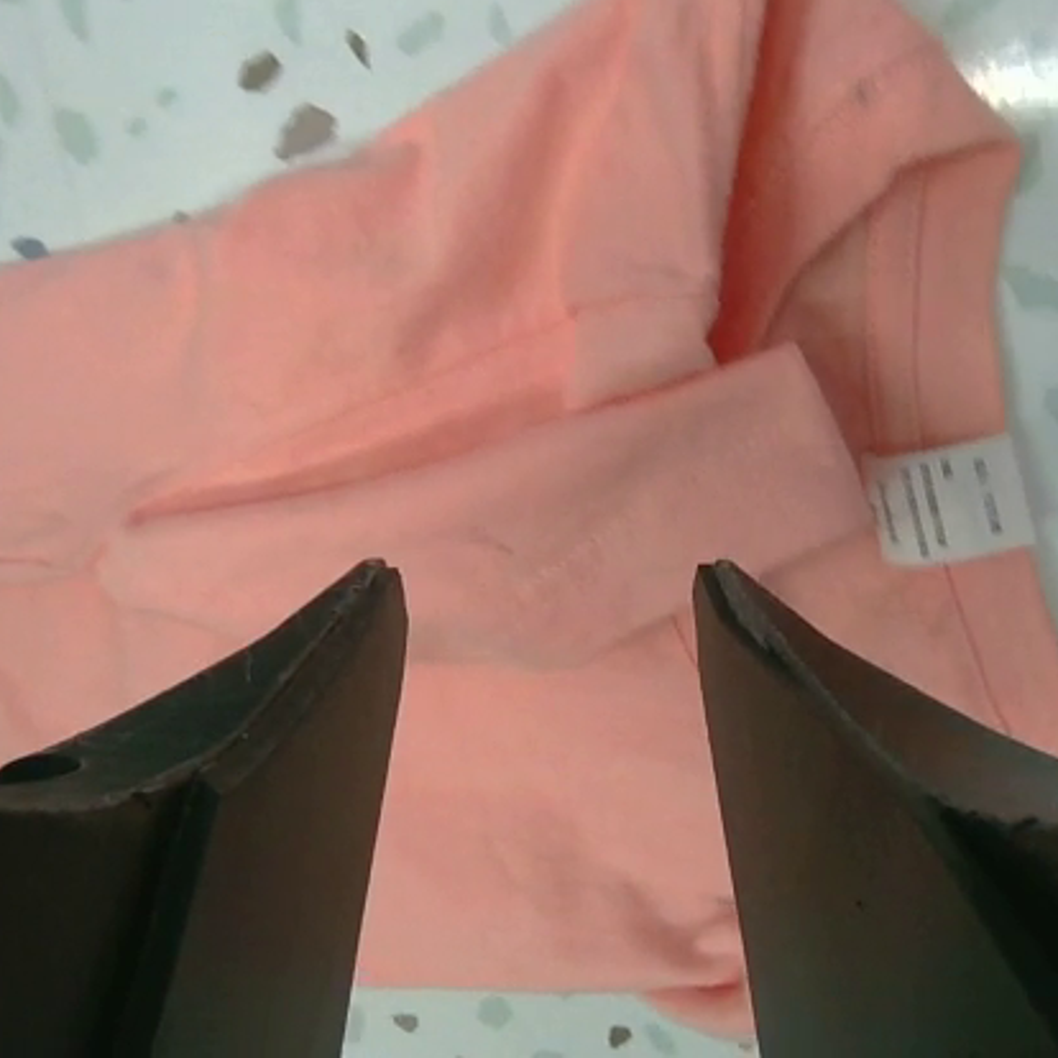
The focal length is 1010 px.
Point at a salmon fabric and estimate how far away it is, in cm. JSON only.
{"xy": [560, 348], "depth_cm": 25.1}
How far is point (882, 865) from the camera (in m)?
0.064
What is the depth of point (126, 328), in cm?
30.5
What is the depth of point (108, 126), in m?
0.289
